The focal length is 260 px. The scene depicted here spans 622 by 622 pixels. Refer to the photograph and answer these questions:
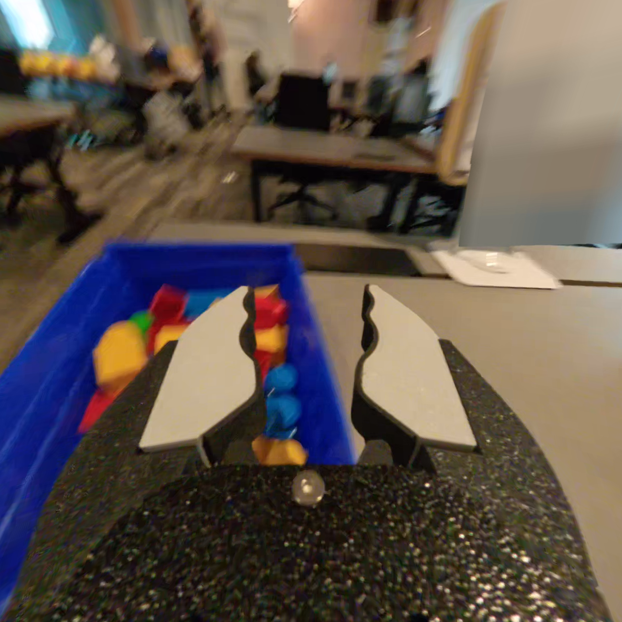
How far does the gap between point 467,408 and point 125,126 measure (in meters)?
5.838

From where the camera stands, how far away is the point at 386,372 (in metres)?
0.080

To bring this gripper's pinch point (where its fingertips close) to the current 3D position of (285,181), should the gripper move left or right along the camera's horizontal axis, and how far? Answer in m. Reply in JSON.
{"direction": "left", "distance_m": 0.232}

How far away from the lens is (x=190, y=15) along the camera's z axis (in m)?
4.281

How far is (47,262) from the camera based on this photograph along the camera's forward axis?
162.1 centimetres

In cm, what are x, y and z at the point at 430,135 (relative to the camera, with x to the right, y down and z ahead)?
(95.5, -140.3, 208.8)

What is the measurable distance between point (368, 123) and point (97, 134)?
12.851ft

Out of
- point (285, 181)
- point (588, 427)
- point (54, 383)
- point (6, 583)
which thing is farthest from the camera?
point (285, 181)

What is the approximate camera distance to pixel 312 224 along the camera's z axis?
7.857ft

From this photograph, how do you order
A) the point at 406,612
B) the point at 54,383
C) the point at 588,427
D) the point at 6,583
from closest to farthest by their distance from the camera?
the point at 406,612
the point at 6,583
the point at 54,383
the point at 588,427

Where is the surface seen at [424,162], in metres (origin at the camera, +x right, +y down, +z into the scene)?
(0.698, -0.909, 1.600)

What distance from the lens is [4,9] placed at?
12.418 feet

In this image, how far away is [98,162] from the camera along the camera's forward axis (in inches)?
120.59

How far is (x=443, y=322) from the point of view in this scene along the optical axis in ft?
1.335

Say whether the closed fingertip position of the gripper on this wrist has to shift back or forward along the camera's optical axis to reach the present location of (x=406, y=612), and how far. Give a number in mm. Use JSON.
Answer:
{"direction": "back", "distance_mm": 107}

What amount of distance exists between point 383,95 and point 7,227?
3437 millimetres

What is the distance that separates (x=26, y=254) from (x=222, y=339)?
239.4cm

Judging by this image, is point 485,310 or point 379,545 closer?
point 379,545

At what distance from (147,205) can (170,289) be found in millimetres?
2560

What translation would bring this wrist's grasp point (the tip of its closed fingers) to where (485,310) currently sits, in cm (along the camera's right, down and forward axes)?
(29.6, 0.8, 29.8)

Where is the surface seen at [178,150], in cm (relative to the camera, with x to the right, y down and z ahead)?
(-190.8, -230.8, 374.5)

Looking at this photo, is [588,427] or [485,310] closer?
[588,427]

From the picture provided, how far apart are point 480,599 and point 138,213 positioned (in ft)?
9.135

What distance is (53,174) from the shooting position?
170.9 centimetres

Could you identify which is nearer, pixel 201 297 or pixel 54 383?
pixel 54 383

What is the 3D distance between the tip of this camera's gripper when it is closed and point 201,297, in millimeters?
247

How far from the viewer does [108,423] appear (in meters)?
0.064
